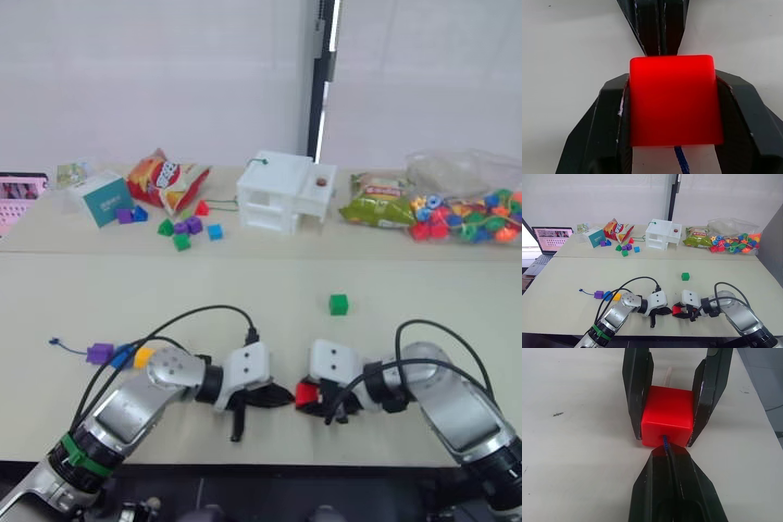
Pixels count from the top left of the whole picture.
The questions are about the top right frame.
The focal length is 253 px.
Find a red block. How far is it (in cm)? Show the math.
Position in the image: (674, 99)
Endpoints: (674, 55), (676, 145)
Size in pixels = sqrt((676 - 674)^2 + (145 - 55)^2) = 90 px
Actual size ≈ 2.9 cm
Depth = focal length * actual size / size in pixels = 253 * 2.9 / 90 = 8.2 cm
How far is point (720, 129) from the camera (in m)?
0.077
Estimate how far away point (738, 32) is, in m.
0.108
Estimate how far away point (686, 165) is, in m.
0.087
